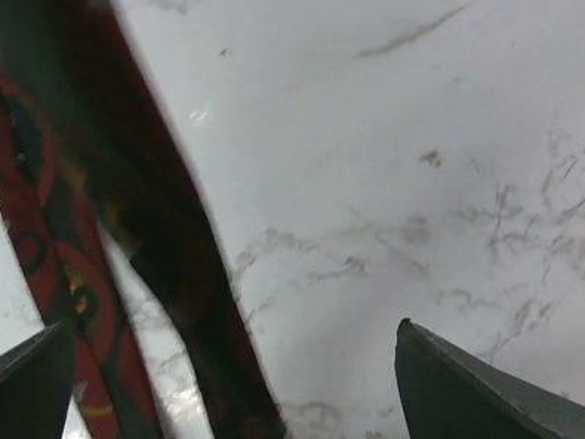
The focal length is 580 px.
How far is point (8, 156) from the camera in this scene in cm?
26.0

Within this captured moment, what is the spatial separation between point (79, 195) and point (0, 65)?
0.071 metres

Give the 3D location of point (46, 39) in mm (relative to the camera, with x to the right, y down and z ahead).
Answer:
(-113, -83, 264)

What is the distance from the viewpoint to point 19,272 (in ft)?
0.854

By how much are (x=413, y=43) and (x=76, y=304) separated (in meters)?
0.191

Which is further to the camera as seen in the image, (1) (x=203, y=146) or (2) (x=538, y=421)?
(1) (x=203, y=146)

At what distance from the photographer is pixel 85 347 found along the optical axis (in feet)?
0.834

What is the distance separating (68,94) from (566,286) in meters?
0.237

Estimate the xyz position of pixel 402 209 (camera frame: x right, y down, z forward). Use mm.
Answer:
(48, -4, 261)

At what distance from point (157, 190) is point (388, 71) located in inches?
4.53

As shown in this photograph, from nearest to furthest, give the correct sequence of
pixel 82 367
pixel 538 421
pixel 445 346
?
pixel 538 421 → pixel 445 346 → pixel 82 367

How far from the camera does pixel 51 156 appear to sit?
0.260 meters

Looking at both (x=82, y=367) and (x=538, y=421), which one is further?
(x=82, y=367)

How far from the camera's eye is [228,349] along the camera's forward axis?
0.257 meters

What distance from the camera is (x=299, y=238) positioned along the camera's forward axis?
0.854 ft

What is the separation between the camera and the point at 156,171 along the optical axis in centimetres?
26.0

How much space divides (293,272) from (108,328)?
0.088 meters

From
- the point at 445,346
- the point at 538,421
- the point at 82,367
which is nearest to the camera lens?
the point at 538,421

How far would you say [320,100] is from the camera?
26.4 cm

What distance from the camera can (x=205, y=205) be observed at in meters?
0.262

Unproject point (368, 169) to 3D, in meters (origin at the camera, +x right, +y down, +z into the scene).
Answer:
(0.033, -0.021, 0.262)

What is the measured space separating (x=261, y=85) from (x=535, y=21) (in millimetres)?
121

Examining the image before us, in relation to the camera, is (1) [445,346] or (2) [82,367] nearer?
(1) [445,346]
